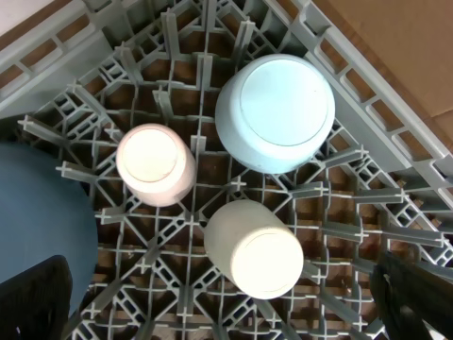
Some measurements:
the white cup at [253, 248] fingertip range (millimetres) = 137
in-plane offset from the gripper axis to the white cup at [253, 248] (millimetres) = right 27, then down 77
